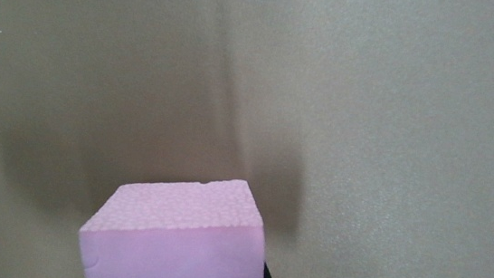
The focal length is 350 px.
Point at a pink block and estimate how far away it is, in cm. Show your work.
Pixel: (173, 252)
Edges: (85, 270), (262, 270)
Apparent span = 262 − 85 = 177 px
True span ≈ 5.6 cm
Depth = focal length × true span / apparent span = 350 × 5.6 / 177 = 11.1 cm
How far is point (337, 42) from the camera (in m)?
0.15
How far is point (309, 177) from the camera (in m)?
0.16
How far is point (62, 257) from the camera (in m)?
0.19
